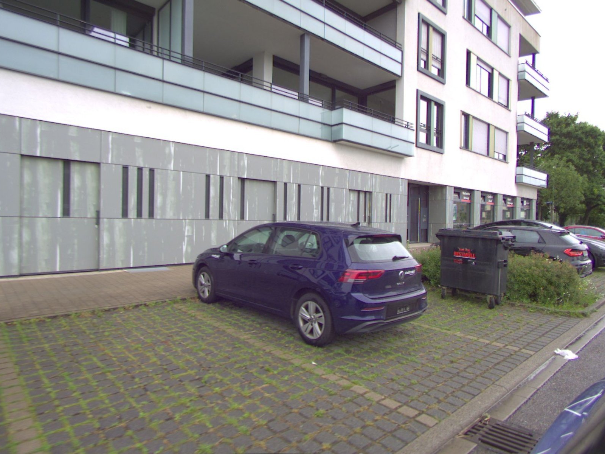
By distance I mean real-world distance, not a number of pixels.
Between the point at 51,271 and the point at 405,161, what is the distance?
1452 centimetres

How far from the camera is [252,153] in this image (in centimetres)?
1150

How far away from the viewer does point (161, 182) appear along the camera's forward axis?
9477mm

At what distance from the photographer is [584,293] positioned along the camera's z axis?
25.2 feet

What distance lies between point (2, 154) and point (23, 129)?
0.65m

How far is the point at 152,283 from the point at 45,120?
416 centimetres

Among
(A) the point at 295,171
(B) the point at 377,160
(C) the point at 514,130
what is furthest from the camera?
(C) the point at 514,130

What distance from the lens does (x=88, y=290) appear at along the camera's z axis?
640 centimetres

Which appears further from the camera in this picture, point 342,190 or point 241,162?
point 342,190

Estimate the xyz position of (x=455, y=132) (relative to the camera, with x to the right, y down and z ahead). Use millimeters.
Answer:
(8268, -4900, 20986)

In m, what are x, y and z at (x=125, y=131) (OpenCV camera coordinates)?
(-4.30, -2.24, 8.82)

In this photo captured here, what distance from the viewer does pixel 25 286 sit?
255 inches

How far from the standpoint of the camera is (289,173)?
41.3 feet

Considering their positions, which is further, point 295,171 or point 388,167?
point 388,167

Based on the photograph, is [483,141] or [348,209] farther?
[483,141]

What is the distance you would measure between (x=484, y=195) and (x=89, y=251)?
76.9 ft

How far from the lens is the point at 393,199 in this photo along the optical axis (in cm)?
1700

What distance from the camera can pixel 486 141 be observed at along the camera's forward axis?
79.3ft

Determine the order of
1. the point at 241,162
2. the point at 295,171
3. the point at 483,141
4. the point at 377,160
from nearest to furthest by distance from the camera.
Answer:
the point at 241,162
the point at 295,171
the point at 377,160
the point at 483,141

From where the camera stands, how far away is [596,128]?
1780 inches

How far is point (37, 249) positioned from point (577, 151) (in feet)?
174

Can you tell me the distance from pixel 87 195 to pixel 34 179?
108 cm

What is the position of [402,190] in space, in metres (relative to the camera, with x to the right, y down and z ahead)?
(4.53, -1.61, 17.51)
